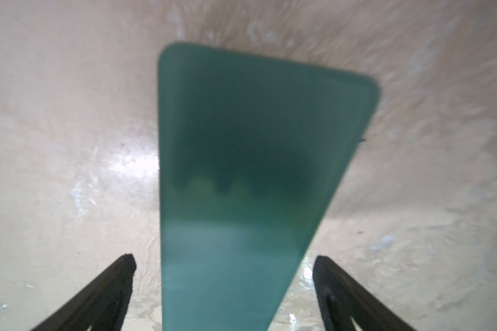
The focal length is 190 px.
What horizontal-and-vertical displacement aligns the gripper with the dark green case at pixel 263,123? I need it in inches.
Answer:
Right by 0.7 in, up by 2.5 in
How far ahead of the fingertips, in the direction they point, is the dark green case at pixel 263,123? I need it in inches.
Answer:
Around 0.9 in
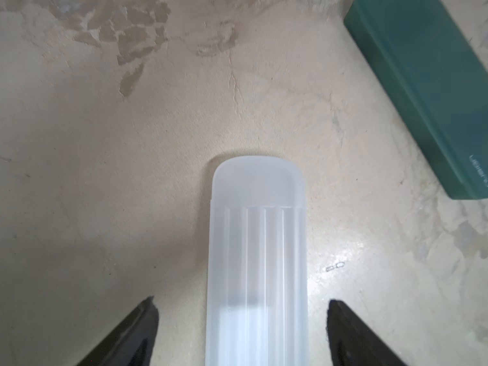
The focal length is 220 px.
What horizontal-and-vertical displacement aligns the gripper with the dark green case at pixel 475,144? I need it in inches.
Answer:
Right by 7.7 in, up by 1.4 in
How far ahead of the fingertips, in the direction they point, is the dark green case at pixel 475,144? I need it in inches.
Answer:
Around 4.6 in
